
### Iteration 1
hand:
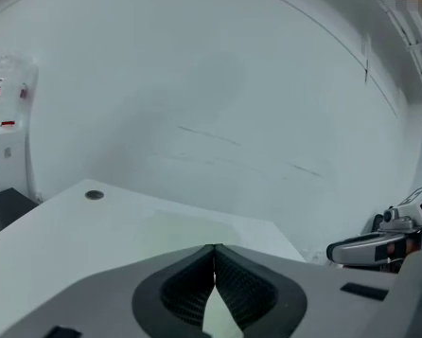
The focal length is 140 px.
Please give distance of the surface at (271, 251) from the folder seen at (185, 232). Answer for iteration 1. 31.7 cm
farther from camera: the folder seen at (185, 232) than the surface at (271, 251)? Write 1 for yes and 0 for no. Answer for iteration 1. 0

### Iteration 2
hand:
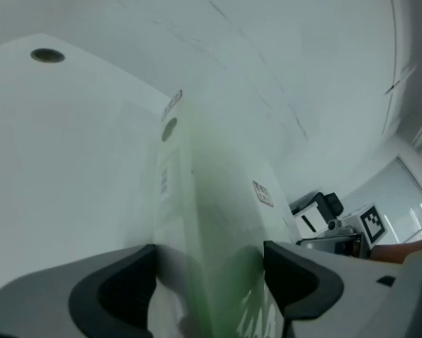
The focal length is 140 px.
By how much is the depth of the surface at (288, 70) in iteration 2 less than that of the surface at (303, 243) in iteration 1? 49.3 cm
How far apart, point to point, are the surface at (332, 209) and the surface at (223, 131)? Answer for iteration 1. 117.2 cm
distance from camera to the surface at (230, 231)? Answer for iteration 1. 41.6 cm
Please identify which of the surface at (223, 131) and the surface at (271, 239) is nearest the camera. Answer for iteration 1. The surface at (271, 239)
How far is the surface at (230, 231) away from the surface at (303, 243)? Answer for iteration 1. 109.4 cm
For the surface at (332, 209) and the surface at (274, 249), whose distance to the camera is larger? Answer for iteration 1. The surface at (332, 209)
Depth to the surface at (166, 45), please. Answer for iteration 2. 41.2 cm
